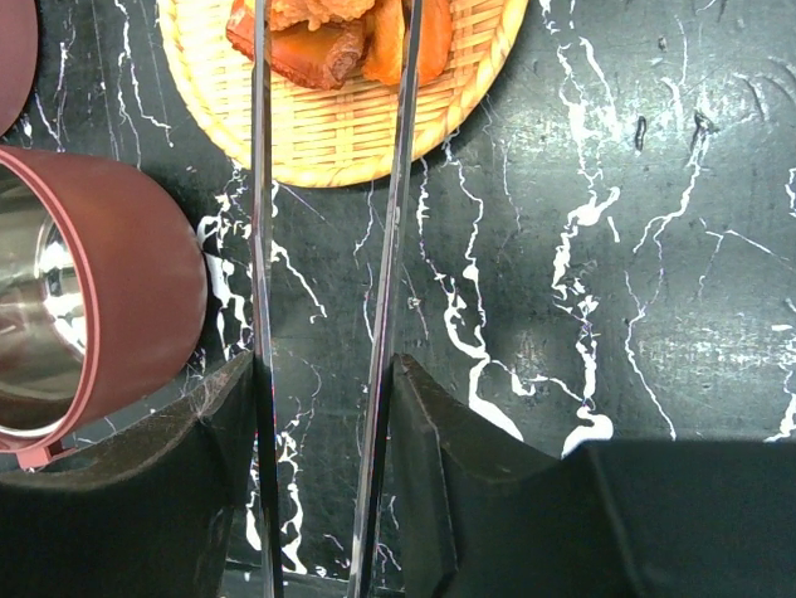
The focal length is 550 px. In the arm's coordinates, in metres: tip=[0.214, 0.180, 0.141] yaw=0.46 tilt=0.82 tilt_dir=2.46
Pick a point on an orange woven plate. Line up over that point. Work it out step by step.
Orange woven plate: at (332, 126)
Where the gripper would land: (439, 300)
Offset right in the image ≈ -0.047 m
Offset up in the image ≈ 0.083 m
Image right, in the arm's axes = (cos(yaw), sin(yaw)) = (cos(0.46), sin(0.46)) = (0.896, 0.444)
Image up, in the arm's axes = (-sin(yaw), cos(yaw)) = (-0.444, 0.896)
Move = offset right × image right + offset up × image up = -0.047 × (0.896, 0.444) + 0.083 × (-0.444, 0.896) = (-0.079, 0.054) m
Target = tip + move = (0.214, 0.180) + (-0.079, 0.054) = (0.135, 0.234) m
Distance to move = √((-0.079)² + 0.054²) = 0.096 m
Lined up before the move (within 0.02 m)? 0.096 ≥ 0.02, so no
